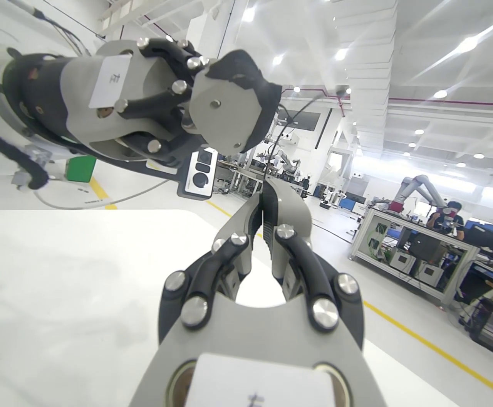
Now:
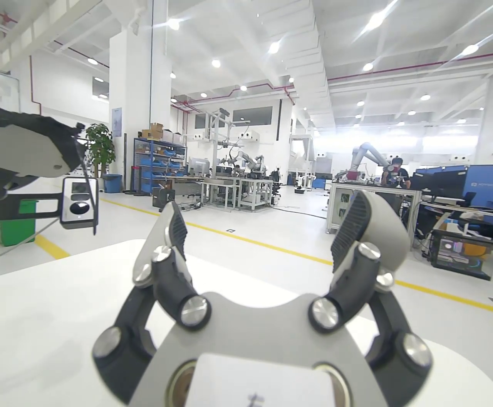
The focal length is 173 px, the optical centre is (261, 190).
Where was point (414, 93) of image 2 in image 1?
[489, 135]
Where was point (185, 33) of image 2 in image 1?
[256, 26]
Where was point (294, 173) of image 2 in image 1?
[323, 186]
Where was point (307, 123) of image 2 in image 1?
[352, 139]
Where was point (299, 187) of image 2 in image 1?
[325, 201]
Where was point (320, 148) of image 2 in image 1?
[359, 168]
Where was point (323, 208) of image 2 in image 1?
[348, 231]
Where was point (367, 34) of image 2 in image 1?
[454, 58]
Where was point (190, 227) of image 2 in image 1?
[216, 210]
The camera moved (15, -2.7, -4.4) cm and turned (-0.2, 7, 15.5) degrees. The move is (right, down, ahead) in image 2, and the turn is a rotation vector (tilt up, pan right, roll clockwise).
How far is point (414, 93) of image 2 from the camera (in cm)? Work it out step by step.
Match in image 1: (489, 135)
Lens distortion: small
Corrected for the turn = (489, 135) rotated by (0.2, -7, -15.5) degrees = (420, 92)
Shift in x = 420 - 414 = 6 px, too small to triangulate
Estimated depth ≈ 505.0 cm
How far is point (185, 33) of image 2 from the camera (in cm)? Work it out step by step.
Match in image 1: (256, 26)
Lens distortion: small
Corrected for the turn = (256, 26) rotated by (0.2, -7, -15.5) degrees = (190, 31)
Shift in x = 190 - 185 = 5 px, too small to triangulate
Estimated depth ≈ 443.0 cm
